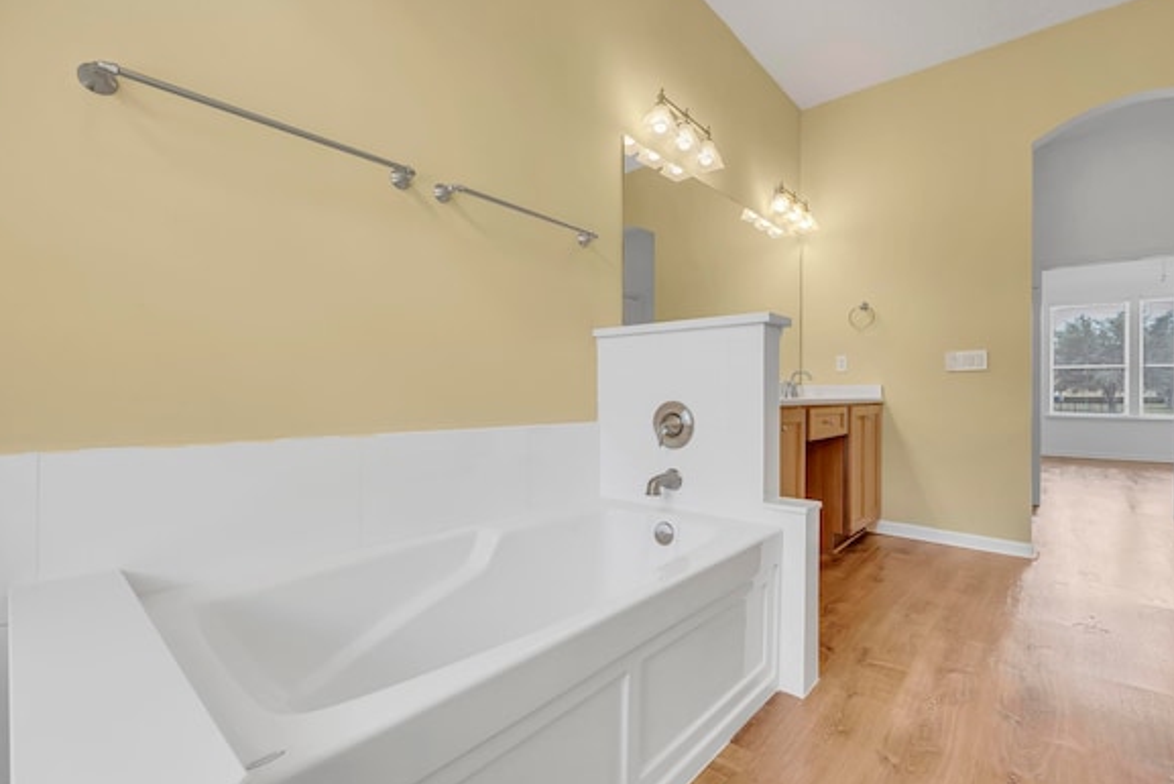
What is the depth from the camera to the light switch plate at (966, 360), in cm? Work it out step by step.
Edge pixels: (944, 361), (988, 360)
Actual span parallel to the image plane ≈ 25.3 cm
Span in pixels = √((988 − 944)² + (361 − 360)²) = 44 px
Focal length ≈ 530 px
Depth = focal length × actual span / span in pixels = 530 × 25.3 / 44 = 304.8 cm
